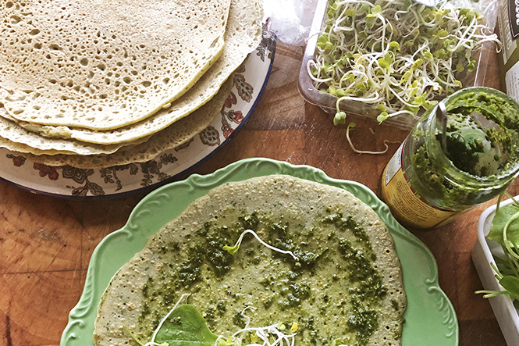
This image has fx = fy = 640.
depth of the jar label seen at (408, 197)
1) 144.3 cm
2) 41.3 cm
3) 77.2 cm
2

I want to know how far the crepe seen at (140, 148) is from the camera.
1) 42.8 cm
2) 68.1 cm
3) 26.9 cm
1

How far back from the lens is the surface at (23, 59)?
1) 43.2 cm
2) 27.8 cm
1

What's the distance to the glass jar of pesto seen at (456, 157) from the camera position?
1) 23.1 cm
2) 38.4 cm
2

